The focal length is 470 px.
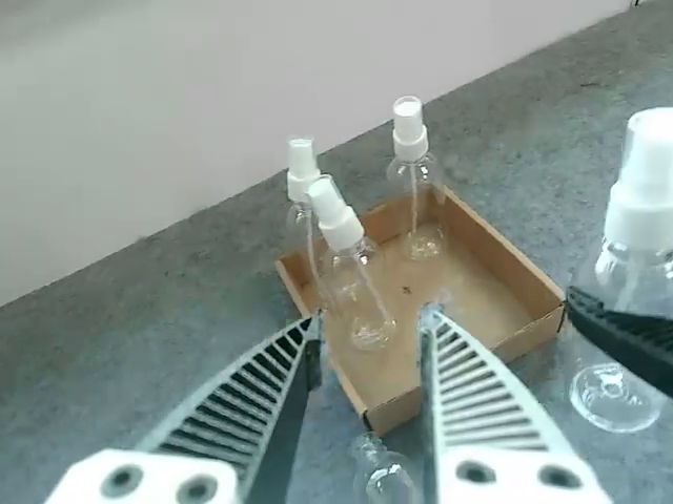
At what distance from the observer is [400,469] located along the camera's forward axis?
29.2cm

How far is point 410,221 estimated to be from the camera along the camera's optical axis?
38.2 centimetres

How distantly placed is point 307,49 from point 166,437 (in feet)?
1.423

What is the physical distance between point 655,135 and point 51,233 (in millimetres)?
478

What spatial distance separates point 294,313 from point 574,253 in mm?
222

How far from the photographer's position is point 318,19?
0.444m

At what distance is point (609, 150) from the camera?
1.394 feet

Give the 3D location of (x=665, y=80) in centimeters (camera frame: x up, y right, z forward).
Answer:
(16.9, 32.7, 47.0)

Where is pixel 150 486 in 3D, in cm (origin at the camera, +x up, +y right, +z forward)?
(-3.6, -2.8, 7.3)

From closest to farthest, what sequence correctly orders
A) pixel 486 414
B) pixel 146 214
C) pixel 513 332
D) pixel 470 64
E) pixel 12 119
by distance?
pixel 486 414
pixel 513 332
pixel 12 119
pixel 146 214
pixel 470 64

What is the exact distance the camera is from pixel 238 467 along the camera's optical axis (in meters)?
0.082

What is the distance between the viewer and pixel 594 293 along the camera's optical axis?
16.9 centimetres

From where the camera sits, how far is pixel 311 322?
129 millimetres

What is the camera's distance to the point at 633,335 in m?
0.150

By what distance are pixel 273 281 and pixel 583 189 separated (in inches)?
10.82

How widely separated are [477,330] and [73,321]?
356mm

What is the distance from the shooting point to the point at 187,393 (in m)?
0.361

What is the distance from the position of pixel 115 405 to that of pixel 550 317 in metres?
0.325

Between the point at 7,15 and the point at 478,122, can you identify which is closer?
the point at 7,15

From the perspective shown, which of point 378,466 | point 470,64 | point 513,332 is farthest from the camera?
point 470,64

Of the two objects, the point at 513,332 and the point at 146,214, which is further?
the point at 146,214

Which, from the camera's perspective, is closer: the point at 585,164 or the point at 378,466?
the point at 378,466

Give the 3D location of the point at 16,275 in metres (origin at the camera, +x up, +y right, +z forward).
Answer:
(-0.024, -0.308, 0.460)
